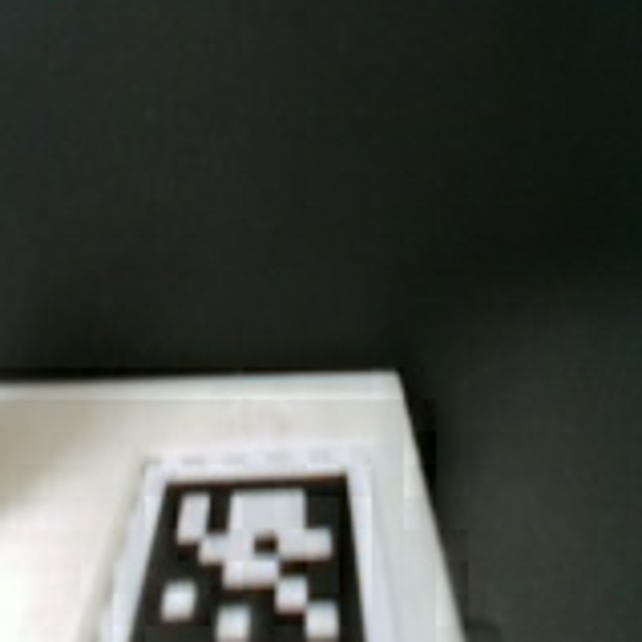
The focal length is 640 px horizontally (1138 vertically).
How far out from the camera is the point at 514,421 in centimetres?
10.2

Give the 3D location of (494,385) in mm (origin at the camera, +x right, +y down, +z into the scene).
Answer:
(27, 6, 101)

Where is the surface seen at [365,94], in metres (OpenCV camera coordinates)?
(0.006, -0.018, 0.092)

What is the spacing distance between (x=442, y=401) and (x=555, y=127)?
0.028 m

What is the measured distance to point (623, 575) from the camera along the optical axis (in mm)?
108

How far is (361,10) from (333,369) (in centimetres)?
3.0

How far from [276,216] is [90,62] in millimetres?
29

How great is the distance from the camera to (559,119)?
9.4 centimetres

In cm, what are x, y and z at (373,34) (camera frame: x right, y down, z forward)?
(0.7, -2.3, 9.1)

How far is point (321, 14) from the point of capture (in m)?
0.090

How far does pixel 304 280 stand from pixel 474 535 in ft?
0.121

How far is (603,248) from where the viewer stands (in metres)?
0.098

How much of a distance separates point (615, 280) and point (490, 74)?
1.07 inches

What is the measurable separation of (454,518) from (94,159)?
0.064 metres

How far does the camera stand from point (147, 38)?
0.089 metres

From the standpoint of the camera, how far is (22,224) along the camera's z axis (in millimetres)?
93

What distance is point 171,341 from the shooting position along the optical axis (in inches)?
3.83

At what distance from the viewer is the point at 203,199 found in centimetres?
9.3
